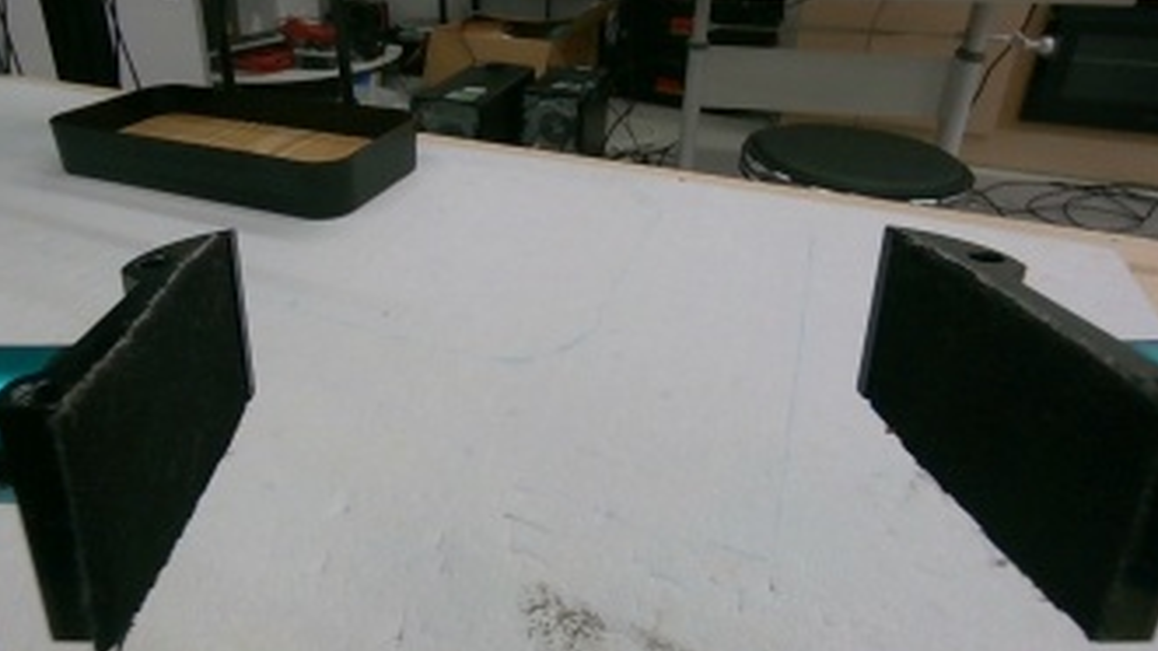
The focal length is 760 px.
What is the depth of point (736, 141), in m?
2.48
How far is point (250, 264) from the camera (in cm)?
33.3
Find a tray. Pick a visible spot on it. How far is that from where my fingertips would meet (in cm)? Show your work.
Where the fingertips would meet: at (534, 285), depth ~ 11.2 cm
Tray: at (334, 166), depth ~ 36.6 cm
Forward = object depth - fingertip depth = 36.6 - 11.2 = 25.4 cm
Right of the fingertips ~ -7.6 cm
Down from the fingertips ~ -4.2 cm
Distance = sqrt(forward**2 + right**2 + down**2) = sqrt(25.4**2 + (-7.6)**2 + (-4.2)**2) = 26.8 cm
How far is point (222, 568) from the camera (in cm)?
18.6
